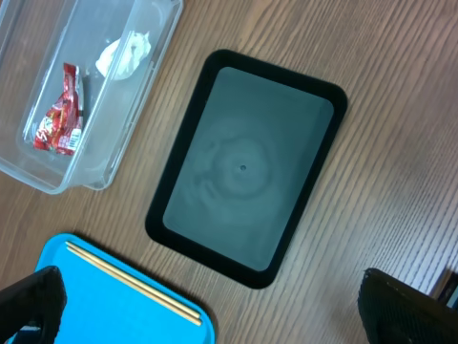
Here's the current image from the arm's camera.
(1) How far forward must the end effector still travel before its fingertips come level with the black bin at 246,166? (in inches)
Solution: 12.6
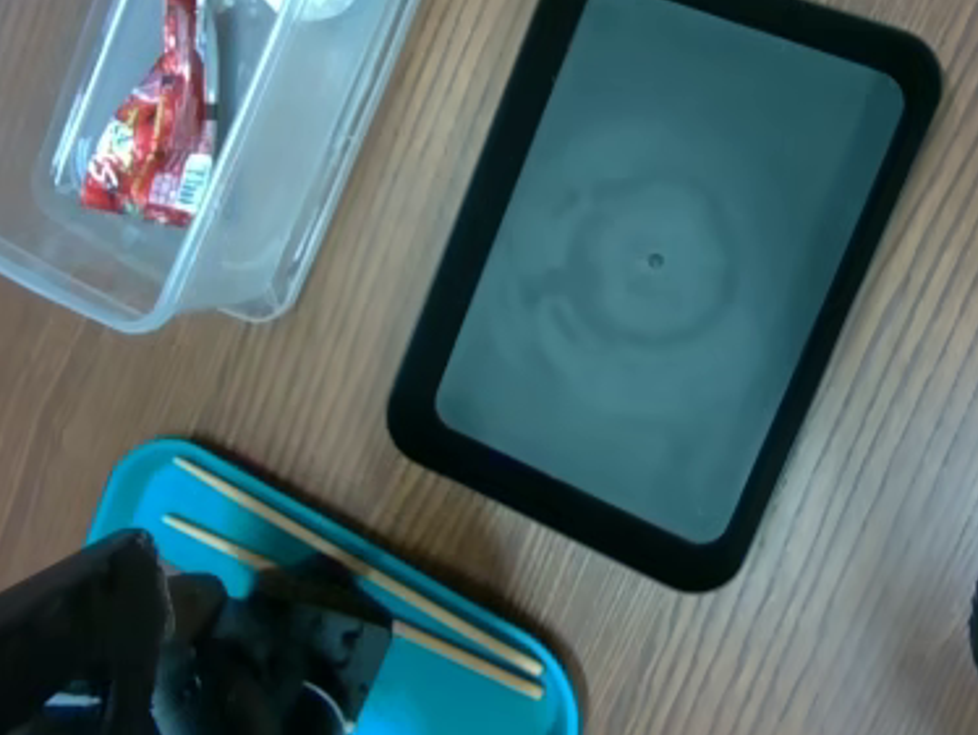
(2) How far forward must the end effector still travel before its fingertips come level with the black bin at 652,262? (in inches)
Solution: 12.6
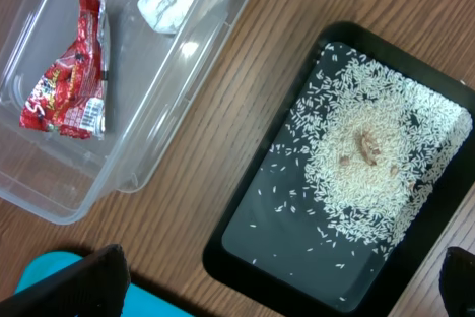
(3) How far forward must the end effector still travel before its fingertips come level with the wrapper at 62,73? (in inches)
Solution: 8.7
